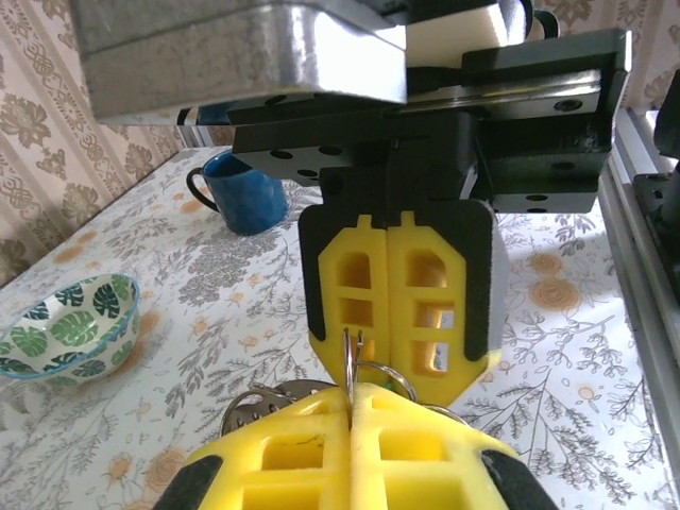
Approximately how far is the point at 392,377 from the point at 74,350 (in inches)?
15.81

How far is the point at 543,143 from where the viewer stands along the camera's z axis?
11.2cm

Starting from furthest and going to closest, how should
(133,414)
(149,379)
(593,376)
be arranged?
(149,379) > (133,414) > (593,376)

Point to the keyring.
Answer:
(351,360)

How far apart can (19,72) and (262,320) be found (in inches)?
20.00

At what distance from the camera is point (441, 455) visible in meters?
0.068

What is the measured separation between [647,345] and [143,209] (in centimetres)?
64.9

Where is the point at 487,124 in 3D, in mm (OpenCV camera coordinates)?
(41, -37, 117)

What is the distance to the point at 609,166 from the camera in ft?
1.609

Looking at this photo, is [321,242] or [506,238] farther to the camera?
[506,238]

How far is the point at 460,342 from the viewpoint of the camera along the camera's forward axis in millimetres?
104

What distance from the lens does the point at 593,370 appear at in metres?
0.292

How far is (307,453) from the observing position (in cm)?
7.3

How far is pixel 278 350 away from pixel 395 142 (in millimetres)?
290

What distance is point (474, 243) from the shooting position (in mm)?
98

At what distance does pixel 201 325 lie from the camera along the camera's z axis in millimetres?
407

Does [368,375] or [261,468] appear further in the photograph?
[368,375]

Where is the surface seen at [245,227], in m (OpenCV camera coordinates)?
(-0.121, -0.034, 0.514)
